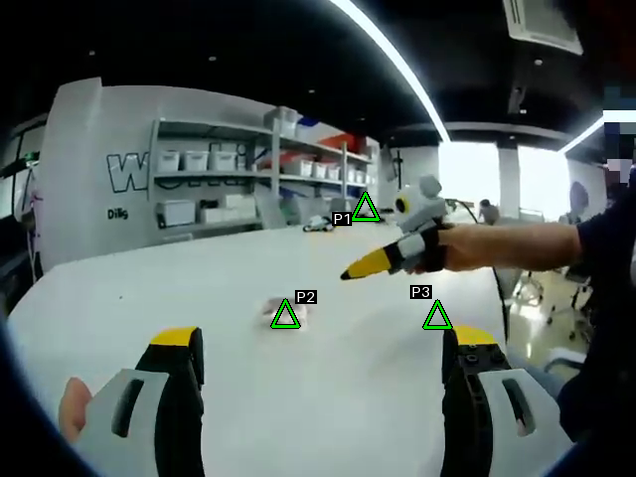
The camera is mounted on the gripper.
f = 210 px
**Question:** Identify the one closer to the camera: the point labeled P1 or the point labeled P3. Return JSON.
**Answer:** {"estimate": "point labeled P3"}

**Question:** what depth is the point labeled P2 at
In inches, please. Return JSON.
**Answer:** {"estimate_in": 12.7}

